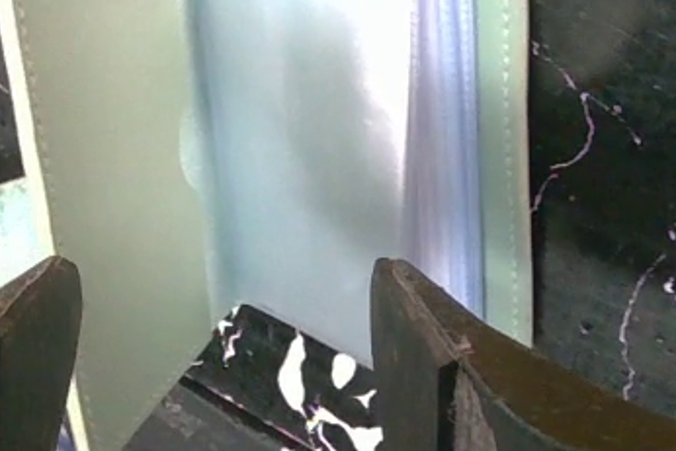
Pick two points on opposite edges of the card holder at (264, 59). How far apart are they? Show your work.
Physical span ~ 10.1 cm
Edge pixels: (39, 208), (523, 130)
Span in pixels = sqrt((523 - 39)**2 + (208 - 130)**2) = 490 px
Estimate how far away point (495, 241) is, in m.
0.19
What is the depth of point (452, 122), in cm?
18.0
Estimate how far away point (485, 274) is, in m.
0.19
